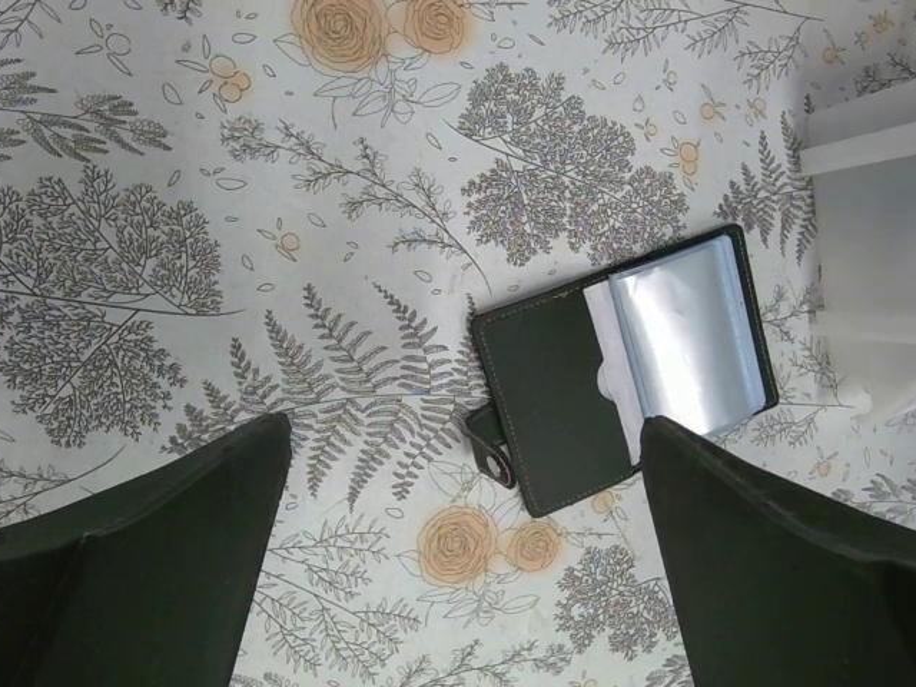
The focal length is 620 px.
Horizontally in the photo, is the path from the card holder at (550, 444) to the patterned cloth at (212, 196) to the right or to the left?
=> left
In this photo, would you say the card holder at (550, 444) is down or up from the patterned cloth at (212, 196)?
=> down
